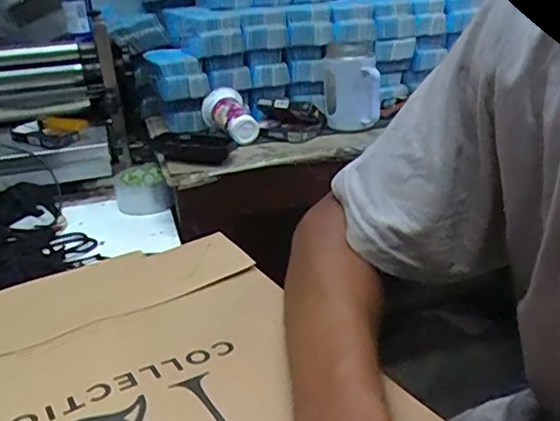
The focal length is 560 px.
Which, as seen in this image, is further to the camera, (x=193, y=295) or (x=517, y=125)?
(x=193, y=295)

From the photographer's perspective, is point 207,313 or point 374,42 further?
point 374,42

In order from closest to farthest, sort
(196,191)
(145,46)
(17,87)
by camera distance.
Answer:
(196,191) < (17,87) < (145,46)

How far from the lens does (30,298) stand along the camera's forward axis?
48.5 cm

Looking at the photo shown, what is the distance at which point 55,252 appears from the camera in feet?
2.335

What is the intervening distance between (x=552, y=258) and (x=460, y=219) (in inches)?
2.86

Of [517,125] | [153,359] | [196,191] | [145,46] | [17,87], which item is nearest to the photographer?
[517,125]

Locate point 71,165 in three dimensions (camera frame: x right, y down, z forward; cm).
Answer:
(-32.0, -6.9, 86.2)

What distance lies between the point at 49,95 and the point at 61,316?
0.582m

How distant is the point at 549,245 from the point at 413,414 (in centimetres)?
14.2

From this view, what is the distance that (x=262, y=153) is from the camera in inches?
30.75

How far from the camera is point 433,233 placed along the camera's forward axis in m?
0.371

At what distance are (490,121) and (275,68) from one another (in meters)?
0.640

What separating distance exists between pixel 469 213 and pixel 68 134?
68.6cm

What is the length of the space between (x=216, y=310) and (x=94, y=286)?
0.112 metres

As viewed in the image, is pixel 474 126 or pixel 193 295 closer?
pixel 474 126

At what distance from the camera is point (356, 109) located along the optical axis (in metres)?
0.857

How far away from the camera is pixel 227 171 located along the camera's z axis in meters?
0.745

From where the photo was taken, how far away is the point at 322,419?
0.271 m

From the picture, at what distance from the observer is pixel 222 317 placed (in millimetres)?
524

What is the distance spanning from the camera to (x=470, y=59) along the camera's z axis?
33.0 cm

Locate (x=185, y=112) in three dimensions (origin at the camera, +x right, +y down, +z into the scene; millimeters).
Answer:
(-150, -155, 890)

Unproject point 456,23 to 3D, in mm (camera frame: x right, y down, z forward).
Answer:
(319, -337, 1015)
